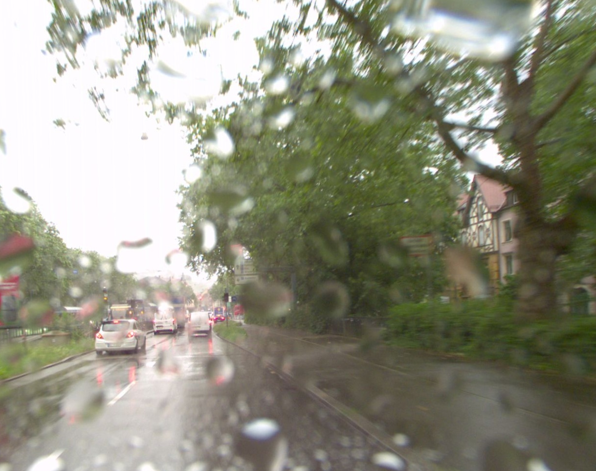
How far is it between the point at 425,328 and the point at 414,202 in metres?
11.2

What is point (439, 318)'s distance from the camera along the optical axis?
14.3m

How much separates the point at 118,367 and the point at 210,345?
1611cm

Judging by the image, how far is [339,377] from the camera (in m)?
10.3

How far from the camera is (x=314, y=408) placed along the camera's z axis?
24.3ft

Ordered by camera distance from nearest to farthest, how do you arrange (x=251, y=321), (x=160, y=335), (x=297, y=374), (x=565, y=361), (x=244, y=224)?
(x=565, y=361), (x=297, y=374), (x=244, y=224), (x=160, y=335), (x=251, y=321)

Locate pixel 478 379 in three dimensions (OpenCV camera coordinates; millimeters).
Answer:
(3308, 2726, 9600)

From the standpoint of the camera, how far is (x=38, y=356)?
1359 centimetres

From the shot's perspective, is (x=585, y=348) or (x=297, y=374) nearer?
(x=585, y=348)

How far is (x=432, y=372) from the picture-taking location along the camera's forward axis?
1043cm

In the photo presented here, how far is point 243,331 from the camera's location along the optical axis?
28.8 meters

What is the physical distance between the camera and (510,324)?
37.7 feet

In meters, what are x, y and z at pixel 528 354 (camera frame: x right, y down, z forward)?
(4.55, 2.46, 10.62)

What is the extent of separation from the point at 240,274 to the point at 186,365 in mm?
23943

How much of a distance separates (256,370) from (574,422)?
3089 cm

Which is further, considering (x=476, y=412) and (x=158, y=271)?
(x=158, y=271)

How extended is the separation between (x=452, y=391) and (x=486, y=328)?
163 inches

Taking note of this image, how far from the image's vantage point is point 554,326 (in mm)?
10138

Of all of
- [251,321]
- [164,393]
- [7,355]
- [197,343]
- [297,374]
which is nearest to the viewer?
[164,393]

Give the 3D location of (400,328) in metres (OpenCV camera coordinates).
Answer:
(3.32, 3.17, 16.85)

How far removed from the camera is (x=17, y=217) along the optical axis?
158ft

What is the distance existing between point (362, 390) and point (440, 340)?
25.4ft

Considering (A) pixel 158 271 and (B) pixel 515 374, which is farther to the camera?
(A) pixel 158 271
